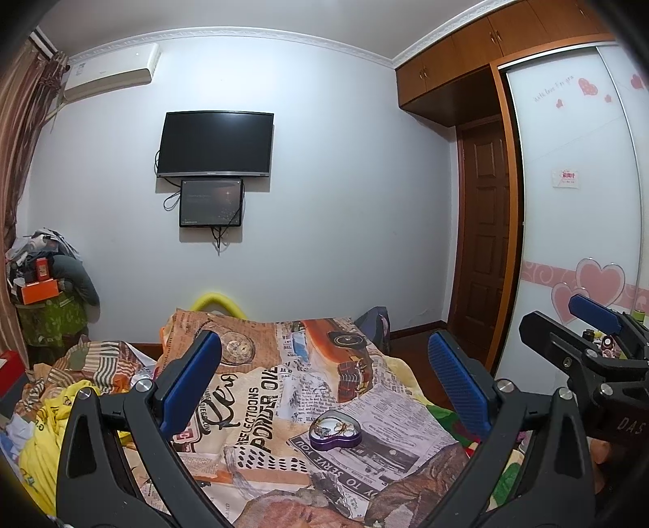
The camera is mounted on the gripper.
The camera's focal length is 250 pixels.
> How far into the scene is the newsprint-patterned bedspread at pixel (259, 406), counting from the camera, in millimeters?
483
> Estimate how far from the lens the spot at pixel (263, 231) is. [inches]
62.2
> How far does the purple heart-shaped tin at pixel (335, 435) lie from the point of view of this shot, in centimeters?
40.3
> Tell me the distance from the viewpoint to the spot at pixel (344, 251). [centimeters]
181.0
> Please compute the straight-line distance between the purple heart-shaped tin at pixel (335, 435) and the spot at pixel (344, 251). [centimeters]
147.2
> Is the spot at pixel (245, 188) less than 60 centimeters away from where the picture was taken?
No
